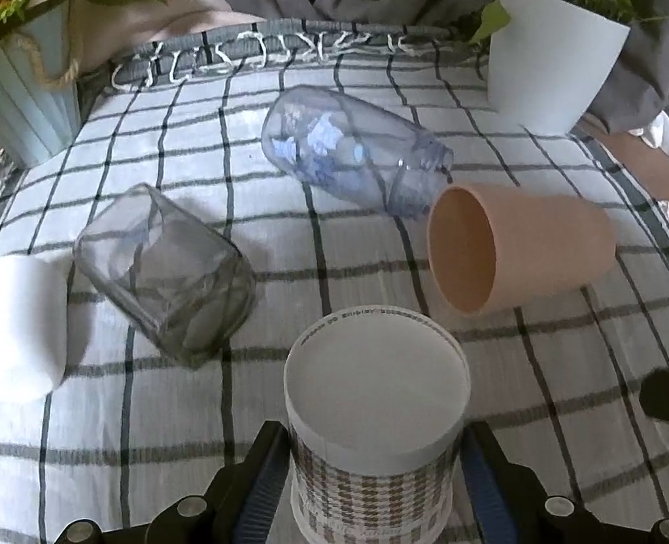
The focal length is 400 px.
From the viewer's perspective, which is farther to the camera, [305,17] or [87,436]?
[305,17]

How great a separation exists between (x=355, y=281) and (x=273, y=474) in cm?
15.8

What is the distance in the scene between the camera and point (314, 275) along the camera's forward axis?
0.245m

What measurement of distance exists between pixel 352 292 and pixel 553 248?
11.7 centimetres

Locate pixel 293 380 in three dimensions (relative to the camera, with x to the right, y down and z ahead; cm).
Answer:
(-1.1, 2.7, 9.9)

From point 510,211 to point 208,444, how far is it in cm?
18.9

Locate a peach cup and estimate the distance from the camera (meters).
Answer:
[517, 247], 0.180 meters

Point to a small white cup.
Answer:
(17, 329)

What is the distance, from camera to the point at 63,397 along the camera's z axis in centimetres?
19.1

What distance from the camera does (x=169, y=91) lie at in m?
0.419

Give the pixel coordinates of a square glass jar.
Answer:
[164,273]

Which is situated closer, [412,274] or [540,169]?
[412,274]

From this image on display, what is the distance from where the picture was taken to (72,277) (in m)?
0.246

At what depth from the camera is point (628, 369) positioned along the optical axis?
201 millimetres

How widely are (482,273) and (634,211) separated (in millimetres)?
225

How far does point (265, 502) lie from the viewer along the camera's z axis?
0.085 meters

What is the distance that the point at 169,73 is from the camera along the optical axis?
0.431 metres

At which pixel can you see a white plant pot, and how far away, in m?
[553,61], 0.303 m

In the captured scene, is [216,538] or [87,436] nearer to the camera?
[216,538]

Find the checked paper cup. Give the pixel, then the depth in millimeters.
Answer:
(373, 440), 85 millimeters

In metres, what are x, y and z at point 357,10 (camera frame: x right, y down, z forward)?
(0.020, -0.337, 0.436)

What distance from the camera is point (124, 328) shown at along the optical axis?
0.221 m

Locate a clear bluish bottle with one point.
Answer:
[347,149]
